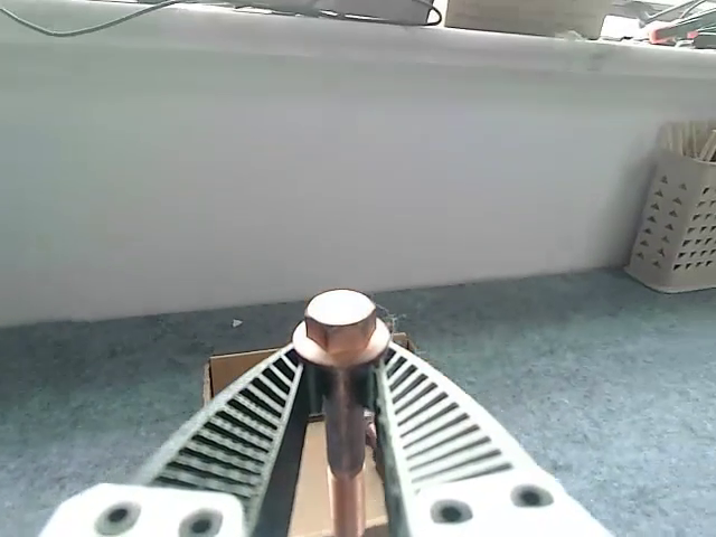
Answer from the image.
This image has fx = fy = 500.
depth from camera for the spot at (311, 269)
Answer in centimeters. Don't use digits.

fifty-three centimetres

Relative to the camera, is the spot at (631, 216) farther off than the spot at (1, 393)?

yes

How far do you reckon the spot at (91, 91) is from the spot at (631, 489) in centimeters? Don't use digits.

forty-nine centimetres

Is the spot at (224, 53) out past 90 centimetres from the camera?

no

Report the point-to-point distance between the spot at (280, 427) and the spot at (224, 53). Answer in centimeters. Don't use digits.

thirty-eight centimetres

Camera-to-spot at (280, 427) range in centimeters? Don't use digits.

ten centimetres

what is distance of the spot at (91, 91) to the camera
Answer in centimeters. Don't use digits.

forty centimetres

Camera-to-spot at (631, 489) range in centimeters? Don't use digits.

thirty-four centimetres

